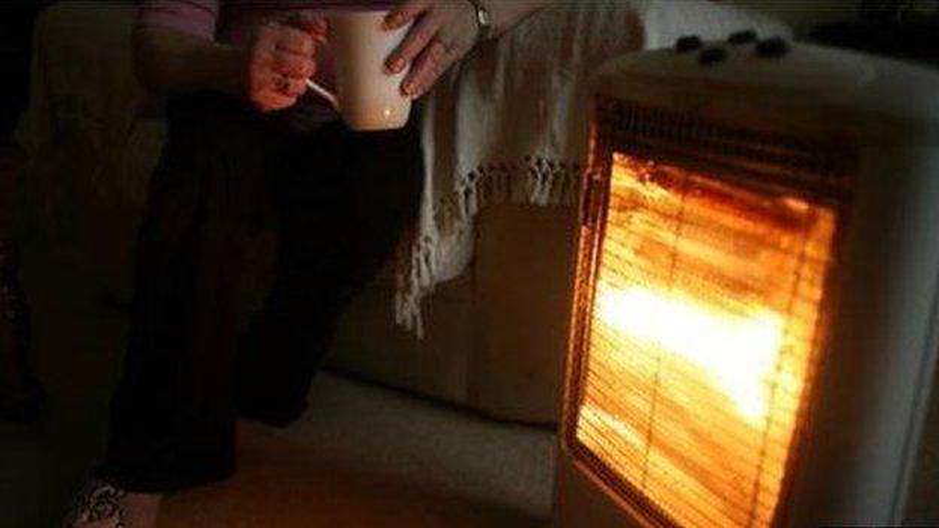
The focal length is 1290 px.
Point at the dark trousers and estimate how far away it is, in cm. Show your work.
Location: (223, 257)
Edge pixels: (136, 489), (328, 125)
Apparent span = sqrt((328 - 136)**2 + (489 - 125)**2) = 412 px
Actual span ~ 49.1 cm
Distance from the camera = focal length * actual span / apparent span = 1290 * 49.1 / 412 = 153.7 cm
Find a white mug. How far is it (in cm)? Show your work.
Location: (366, 72)
Edge pixels: (355, 12), (375, 130)
Apparent span = sqrt((375 - 355)**2 + (130 - 12)**2) = 120 px
Actual span ~ 12.4 cm
Distance from the camera = focal length * actual span / apparent span = 1290 * 12.4 / 120 = 133.3 cm
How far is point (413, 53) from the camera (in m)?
1.371
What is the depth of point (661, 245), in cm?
124.3
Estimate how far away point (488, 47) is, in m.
1.554
